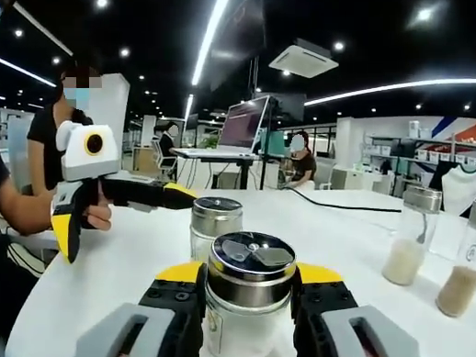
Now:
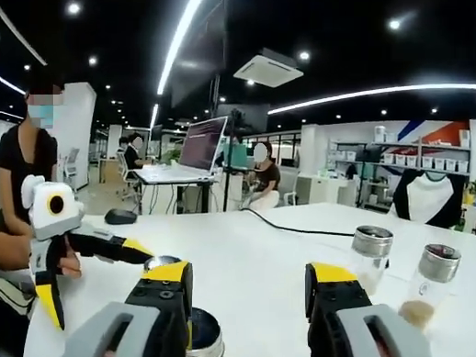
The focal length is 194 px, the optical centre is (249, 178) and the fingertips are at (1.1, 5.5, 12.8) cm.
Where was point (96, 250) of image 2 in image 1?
[132, 196]
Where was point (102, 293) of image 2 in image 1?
[131, 249]
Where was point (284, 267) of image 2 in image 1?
[326, 237]
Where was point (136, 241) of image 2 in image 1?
[179, 186]
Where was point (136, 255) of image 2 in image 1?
[179, 199]
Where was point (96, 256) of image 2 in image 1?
[132, 205]
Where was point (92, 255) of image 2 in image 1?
[127, 204]
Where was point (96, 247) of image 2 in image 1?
[132, 193]
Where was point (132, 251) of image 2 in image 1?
[175, 193]
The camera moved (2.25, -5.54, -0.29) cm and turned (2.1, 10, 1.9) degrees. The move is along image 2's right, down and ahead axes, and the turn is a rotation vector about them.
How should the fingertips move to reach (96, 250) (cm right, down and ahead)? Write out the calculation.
In image 1: (132, 196)
Lens distortion: too large to triangulate
Depth ≈ 17.8 cm
Right of the camera ≈ -19.6 cm
Down from the camera ≈ 9.3 cm
Offset = (right, down, depth) − fingertips = (-19.6, 9.3, 17.8) − (1.1, 5.5, 12.8) = (-20.7, 3.8, 5.0) cm
Between the fingers? no
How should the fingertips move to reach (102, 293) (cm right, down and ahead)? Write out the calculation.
In image 1: (131, 249)
Lens distortion: too large to triangulate
Depth ≈ 17.4 cm
Right of the camera ≈ -20.3 cm
Down from the camera ≈ 16.0 cm
Offset = (right, down, depth) − fingertips = (-20.3, 16.0, 17.4) − (1.1, 5.5, 12.8) = (-21.4, 10.5, 4.6) cm
Between the fingers? no
